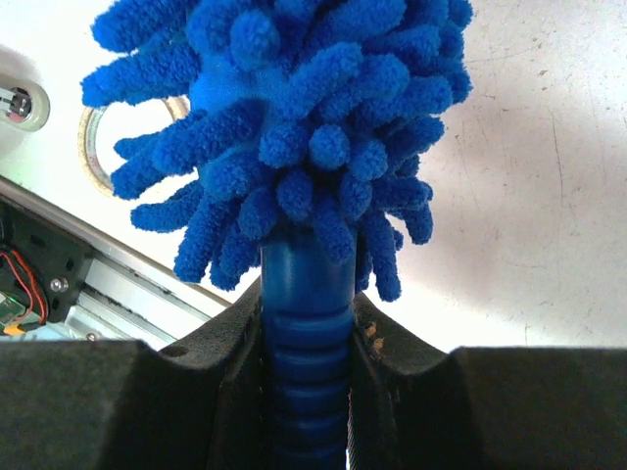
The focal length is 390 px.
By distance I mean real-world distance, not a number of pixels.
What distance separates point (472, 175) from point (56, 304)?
0.329m

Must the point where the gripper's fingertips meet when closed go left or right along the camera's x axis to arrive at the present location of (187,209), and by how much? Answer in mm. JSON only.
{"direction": "left", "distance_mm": 28}

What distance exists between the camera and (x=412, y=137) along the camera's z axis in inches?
3.60

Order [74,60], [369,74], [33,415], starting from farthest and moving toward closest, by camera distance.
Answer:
[74,60]
[369,74]
[33,415]

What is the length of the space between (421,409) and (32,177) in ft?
1.218

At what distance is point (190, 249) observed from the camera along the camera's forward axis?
0.087m

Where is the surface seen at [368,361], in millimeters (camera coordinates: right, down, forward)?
(11, 23, 73)

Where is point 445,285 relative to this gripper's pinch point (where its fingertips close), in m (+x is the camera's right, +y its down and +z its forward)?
(0.087, 0.012, 0.099)

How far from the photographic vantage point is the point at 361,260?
107 millimetres

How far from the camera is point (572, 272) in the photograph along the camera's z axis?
232 mm

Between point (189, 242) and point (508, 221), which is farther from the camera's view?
point (508, 221)

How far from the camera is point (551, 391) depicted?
0.032 meters

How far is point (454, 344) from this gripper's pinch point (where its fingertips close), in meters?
0.145

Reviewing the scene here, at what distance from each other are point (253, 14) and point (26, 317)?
339 millimetres

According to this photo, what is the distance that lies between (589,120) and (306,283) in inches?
8.87

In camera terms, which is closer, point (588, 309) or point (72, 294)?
point (588, 309)

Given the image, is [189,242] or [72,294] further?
[72,294]

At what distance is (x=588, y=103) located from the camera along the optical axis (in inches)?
8.89

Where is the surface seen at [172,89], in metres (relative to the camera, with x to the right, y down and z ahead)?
(-0.032, -0.034, 0.087)

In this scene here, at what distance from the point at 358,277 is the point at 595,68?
221 millimetres

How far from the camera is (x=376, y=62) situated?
0.255 feet

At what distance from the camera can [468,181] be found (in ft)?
0.796

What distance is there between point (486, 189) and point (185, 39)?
0.208m

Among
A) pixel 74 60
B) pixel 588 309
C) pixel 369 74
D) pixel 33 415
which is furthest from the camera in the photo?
pixel 74 60

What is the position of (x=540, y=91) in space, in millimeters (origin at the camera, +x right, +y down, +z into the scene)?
(137, -89, 231)

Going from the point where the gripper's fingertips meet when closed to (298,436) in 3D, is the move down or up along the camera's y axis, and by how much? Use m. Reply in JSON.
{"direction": "down", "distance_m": 0.032}

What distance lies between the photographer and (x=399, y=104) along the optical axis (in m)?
0.083
